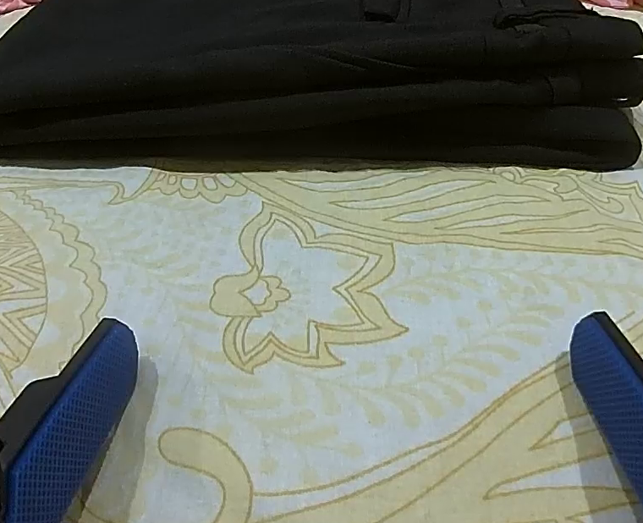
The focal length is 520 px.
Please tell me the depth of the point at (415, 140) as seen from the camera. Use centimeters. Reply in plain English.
The z-distance from the camera to the point at (415, 140) is 17.3 cm.

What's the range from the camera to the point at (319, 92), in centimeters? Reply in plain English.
The point at (319, 92) lies at roughly 16.5 cm from the camera.

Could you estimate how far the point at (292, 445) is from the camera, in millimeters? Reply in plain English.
The point at (292, 445) appears at a camera distance of 103 mm.

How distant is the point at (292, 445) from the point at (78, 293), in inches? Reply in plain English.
The point at (78, 293) and the point at (292, 445) sit about 3.0 in from each other.

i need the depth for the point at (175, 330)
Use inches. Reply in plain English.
Seen from the camera, the point at (175, 330) lies at a depth of 5.0 in.

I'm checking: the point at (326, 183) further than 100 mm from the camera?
yes

